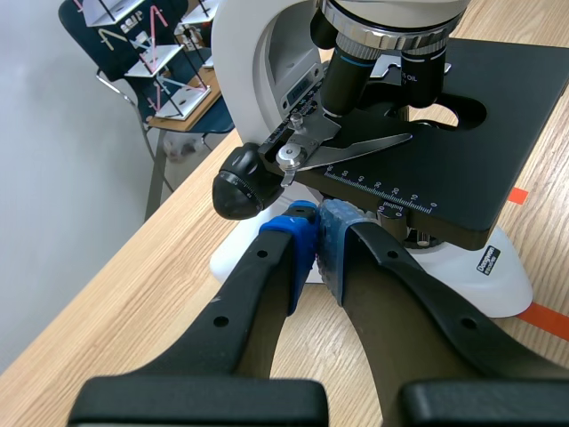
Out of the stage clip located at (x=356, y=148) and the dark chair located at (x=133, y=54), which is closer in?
the stage clip
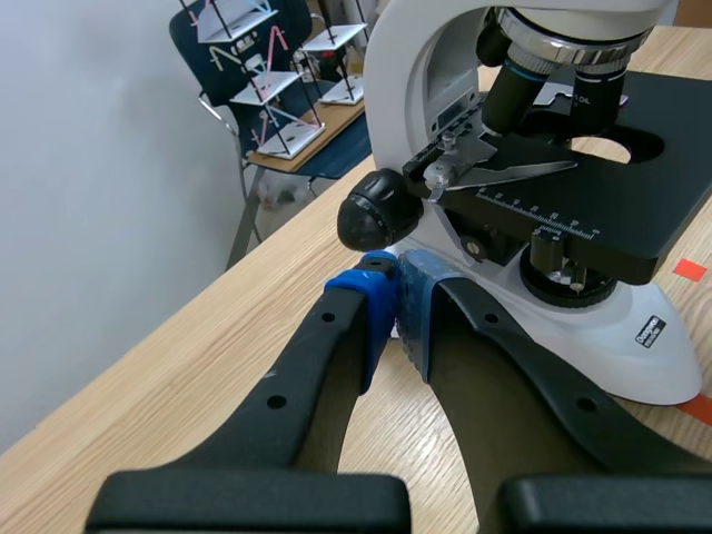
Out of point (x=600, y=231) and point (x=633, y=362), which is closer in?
point (x=600, y=231)
